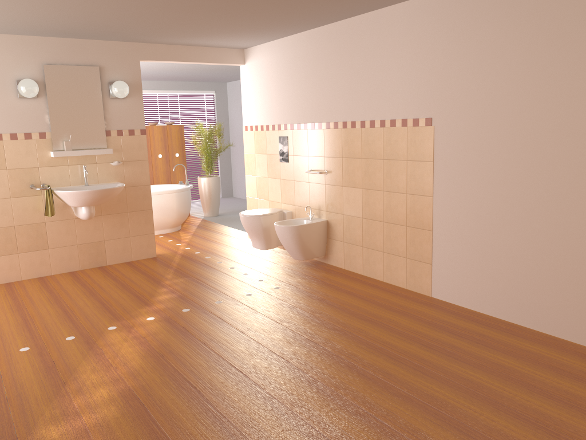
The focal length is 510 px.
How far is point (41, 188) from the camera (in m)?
4.710
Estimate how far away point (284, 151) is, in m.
5.482
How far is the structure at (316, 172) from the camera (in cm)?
501.0
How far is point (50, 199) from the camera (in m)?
4.739
